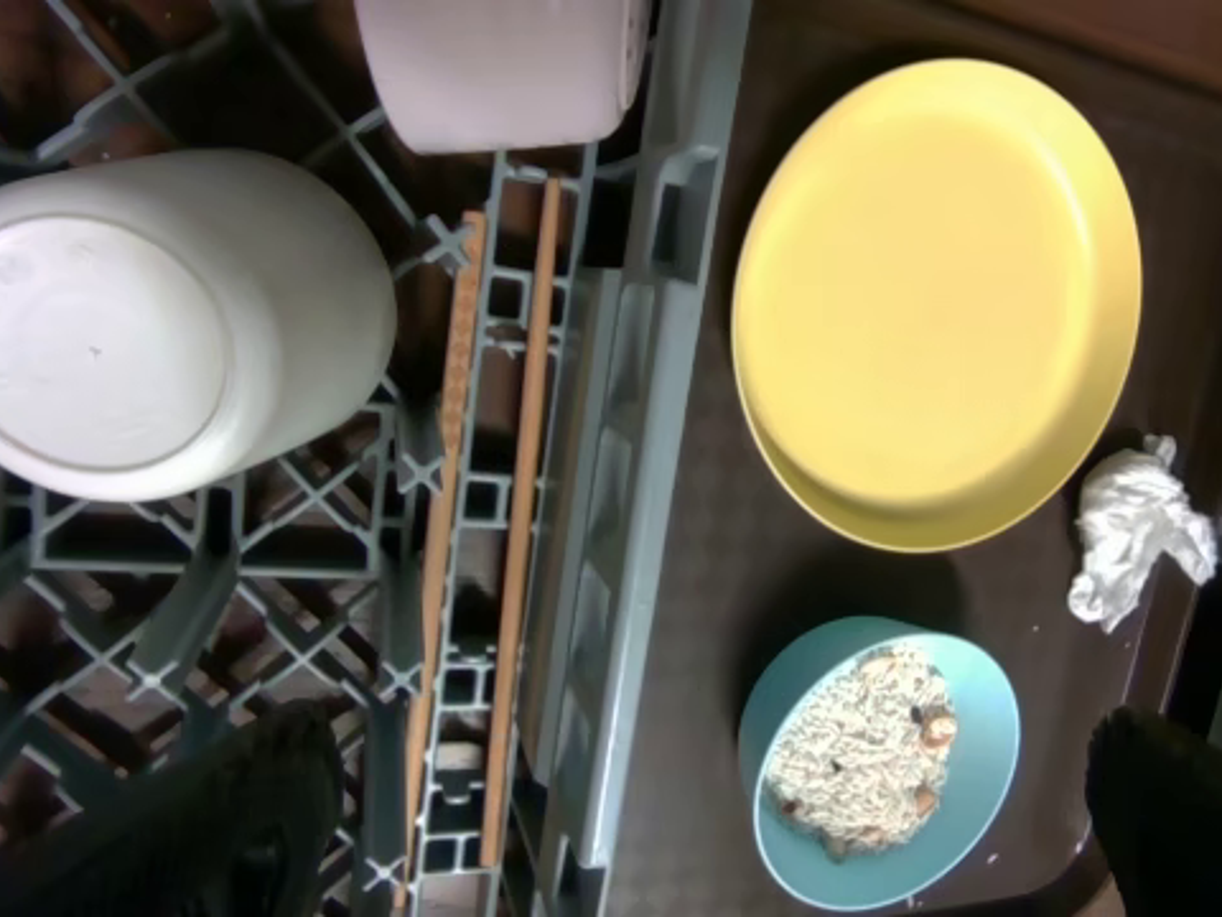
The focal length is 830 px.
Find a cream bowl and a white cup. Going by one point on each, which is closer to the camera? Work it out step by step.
Cream bowl: pixel (505, 62), depth ≈ 16.8 cm
White cup: pixel (141, 322), depth ≈ 13.9 cm
Compare the depths: 13.9 < 16.8
Answer: white cup
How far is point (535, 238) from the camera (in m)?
0.264
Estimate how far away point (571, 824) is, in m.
0.234
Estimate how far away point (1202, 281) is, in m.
0.378
